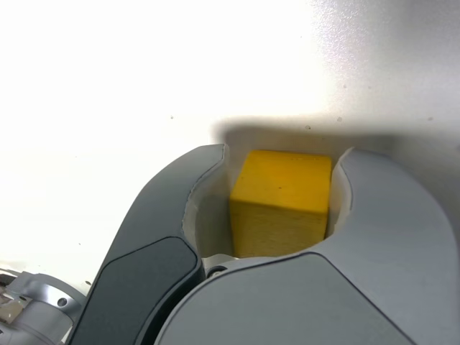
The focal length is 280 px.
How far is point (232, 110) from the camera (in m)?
0.138
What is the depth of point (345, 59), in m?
0.109
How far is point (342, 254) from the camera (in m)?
0.061
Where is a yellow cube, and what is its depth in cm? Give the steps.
Position in the image: (280, 193)
Edges: (229, 202), (327, 209)
Span in pixels = √((327 - 229)² + (209 - 202)²) = 98 px
Physical span ≈ 3.8 cm
Distance from the camera = focal length × physical span / span in pixels = 280 × 3.8 / 98 = 10.9 cm
